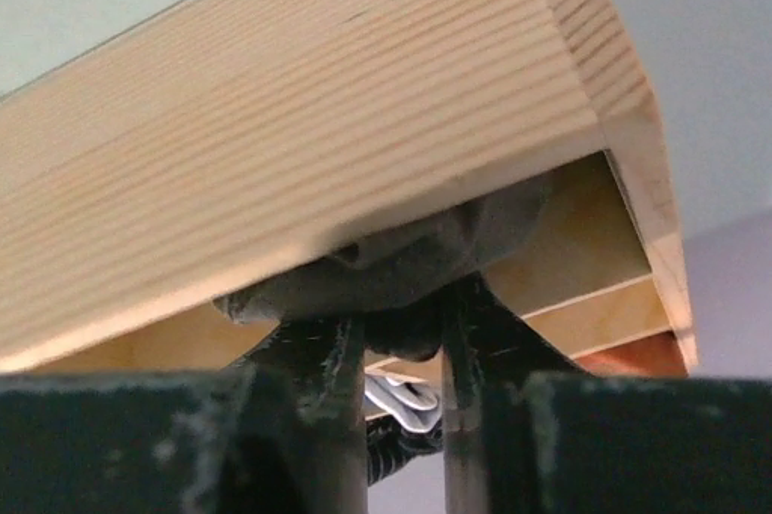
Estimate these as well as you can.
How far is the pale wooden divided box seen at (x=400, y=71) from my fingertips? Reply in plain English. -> The distance separating the pale wooden divided box seen at (x=400, y=71) from the fingertips is 2.7 inches.
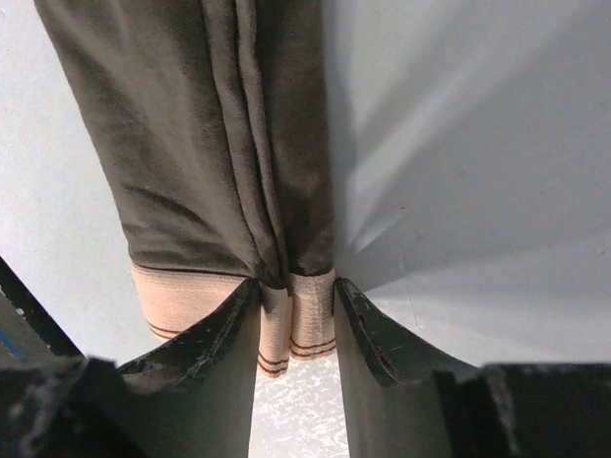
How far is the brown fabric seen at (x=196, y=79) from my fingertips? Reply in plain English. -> The distance separating the brown fabric seen at (x=196, y=79) from the fingertips is 2.9 inches.
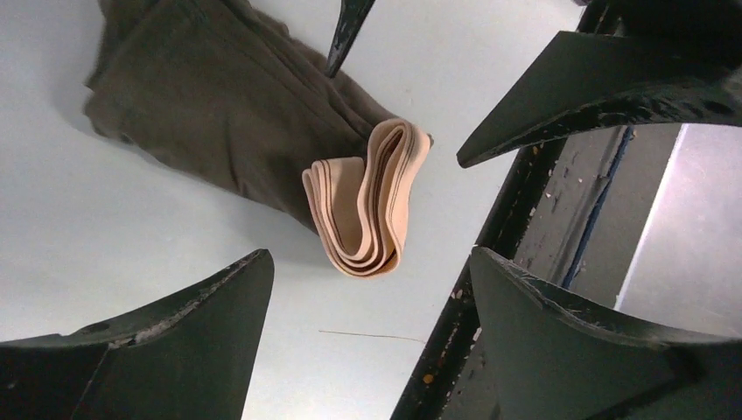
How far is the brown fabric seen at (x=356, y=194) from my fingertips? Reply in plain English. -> The distance separating the brown fabric seen at (x=356, y=194) from the fingertips is 2.4 inches.
